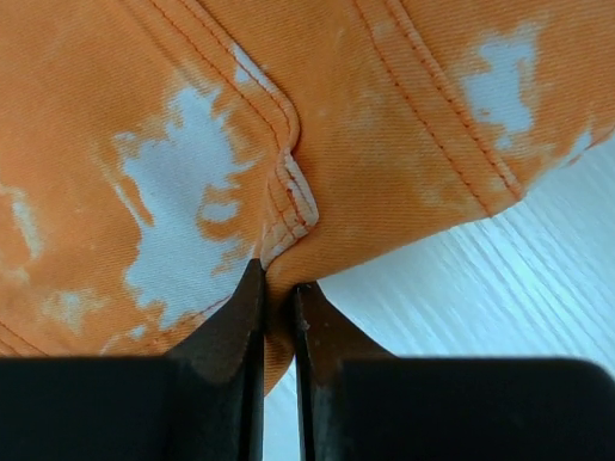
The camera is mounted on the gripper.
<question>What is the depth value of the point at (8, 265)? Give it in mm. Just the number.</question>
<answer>171</answer>
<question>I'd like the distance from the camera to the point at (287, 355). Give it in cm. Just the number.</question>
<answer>12.8</answer>
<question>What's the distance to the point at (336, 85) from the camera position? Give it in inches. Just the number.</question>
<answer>4.8</answer>
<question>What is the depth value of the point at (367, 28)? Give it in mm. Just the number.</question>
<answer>115</answer>
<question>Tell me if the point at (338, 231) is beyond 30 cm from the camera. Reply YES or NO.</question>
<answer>NO.</answer>
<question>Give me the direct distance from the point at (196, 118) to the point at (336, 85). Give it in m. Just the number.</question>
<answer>0.045</answer>
